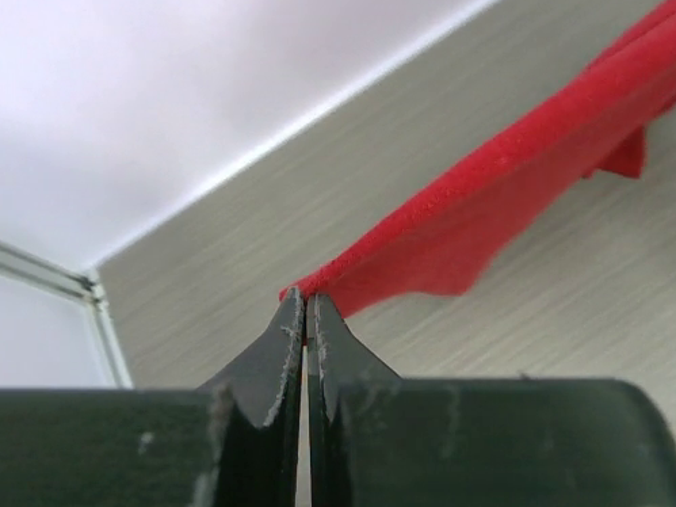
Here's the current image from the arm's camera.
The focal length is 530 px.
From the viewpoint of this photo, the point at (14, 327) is 25 in away.
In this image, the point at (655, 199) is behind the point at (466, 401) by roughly 22 in.
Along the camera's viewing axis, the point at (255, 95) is 27 in out.
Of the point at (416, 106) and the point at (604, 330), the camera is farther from the point at (416, 106).
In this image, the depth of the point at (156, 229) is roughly 30 in.
